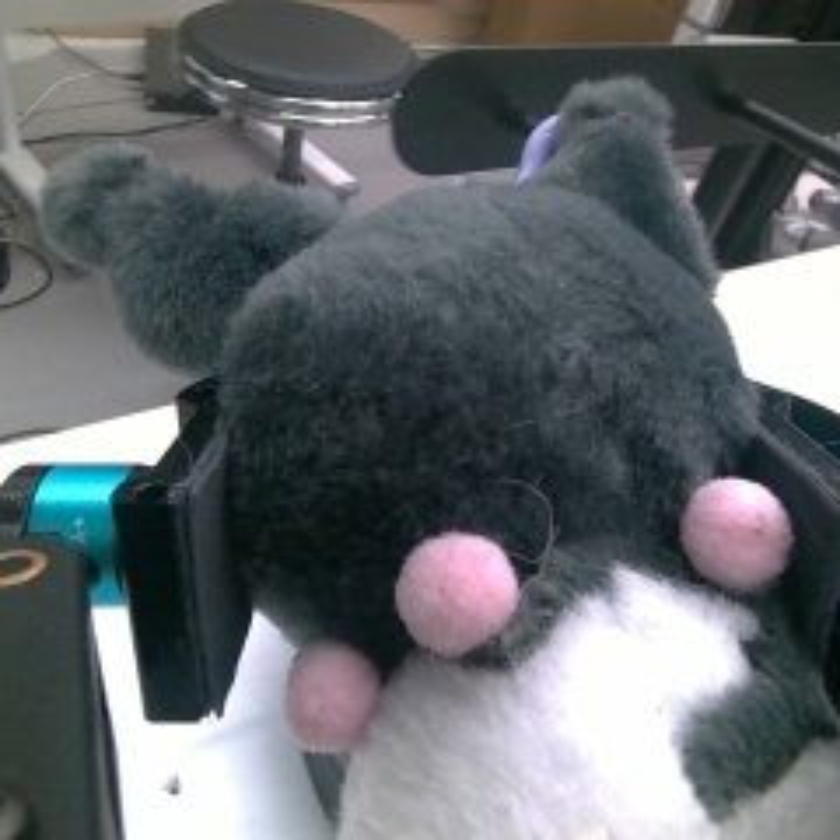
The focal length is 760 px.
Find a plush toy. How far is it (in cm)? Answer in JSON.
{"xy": [512, 551], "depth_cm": 7.9}
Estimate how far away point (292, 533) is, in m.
0.084
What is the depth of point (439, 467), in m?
0.081
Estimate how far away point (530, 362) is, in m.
0.081
